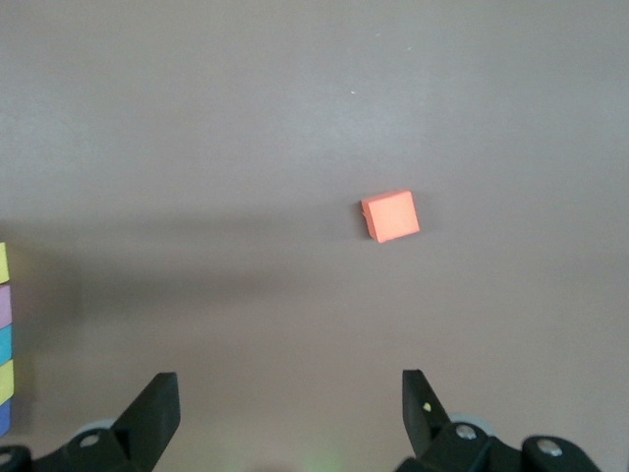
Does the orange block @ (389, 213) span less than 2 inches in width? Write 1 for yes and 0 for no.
0
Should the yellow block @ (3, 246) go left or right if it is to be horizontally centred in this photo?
right
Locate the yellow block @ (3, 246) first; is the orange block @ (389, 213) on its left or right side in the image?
right
